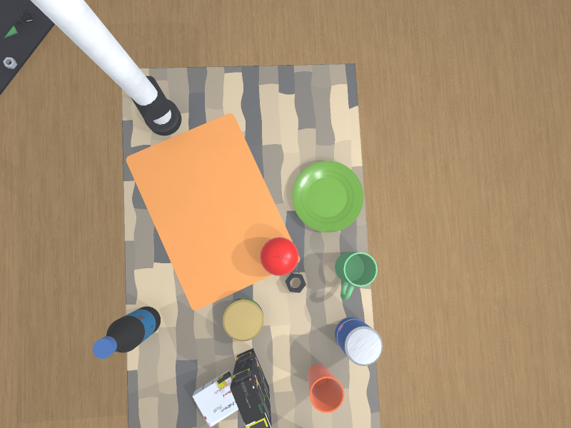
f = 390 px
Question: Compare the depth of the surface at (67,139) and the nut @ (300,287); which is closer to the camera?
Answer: the nut @ (300,287)

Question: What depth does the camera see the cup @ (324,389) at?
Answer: 81.2 centimeters

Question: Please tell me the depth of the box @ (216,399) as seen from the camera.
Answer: 79.7 centimeters

